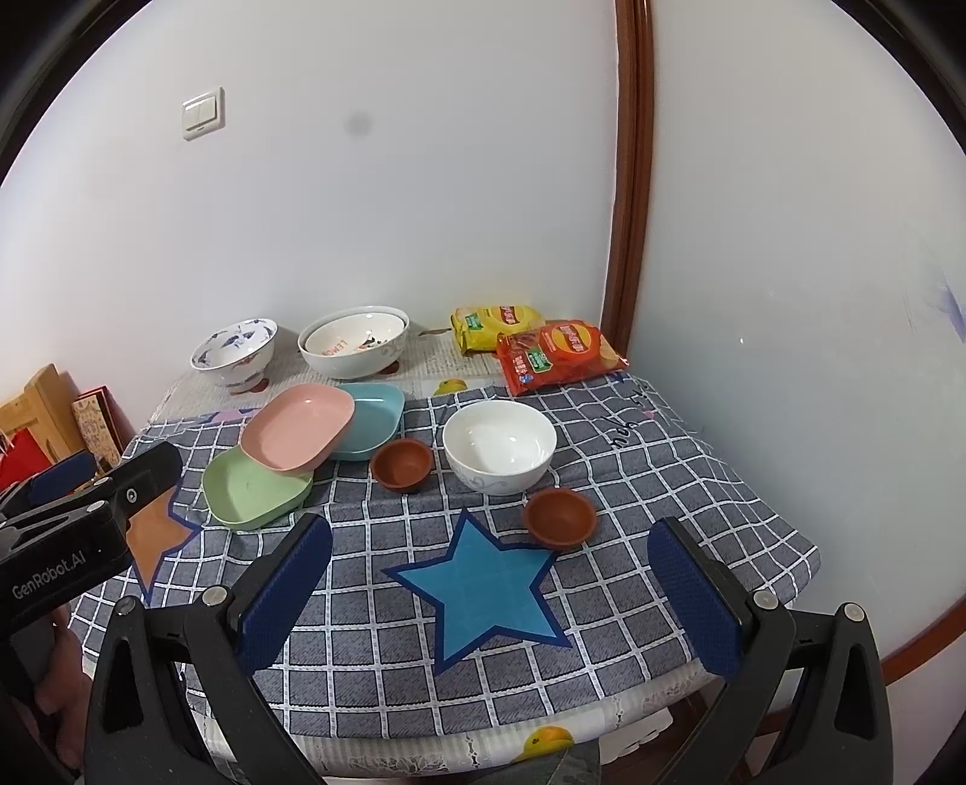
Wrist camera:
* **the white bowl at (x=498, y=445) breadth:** 0.120 metres
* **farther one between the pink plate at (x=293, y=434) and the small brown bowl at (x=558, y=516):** the pink plate
